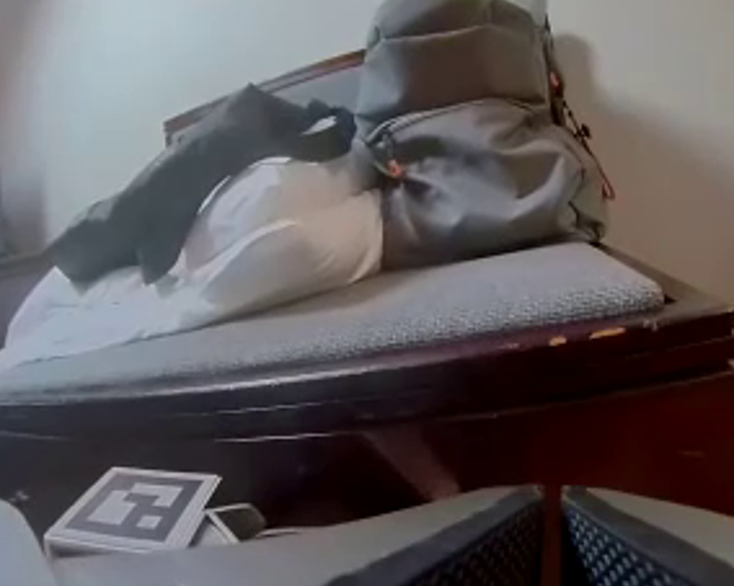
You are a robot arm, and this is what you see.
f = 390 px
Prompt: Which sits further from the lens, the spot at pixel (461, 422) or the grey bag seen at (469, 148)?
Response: the grey bag seen at (469, 148)

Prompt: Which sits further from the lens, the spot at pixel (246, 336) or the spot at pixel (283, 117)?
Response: the spot at pixel (283, 117)

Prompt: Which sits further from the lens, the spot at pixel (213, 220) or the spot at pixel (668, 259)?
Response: the spot at pixel (668, 259)

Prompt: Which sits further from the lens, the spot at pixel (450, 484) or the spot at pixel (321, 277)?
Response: the spot at pixel (321, 277)

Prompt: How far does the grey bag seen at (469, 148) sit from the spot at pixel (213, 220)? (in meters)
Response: 0.273 m

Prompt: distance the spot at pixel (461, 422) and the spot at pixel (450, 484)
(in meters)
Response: 0.039 m

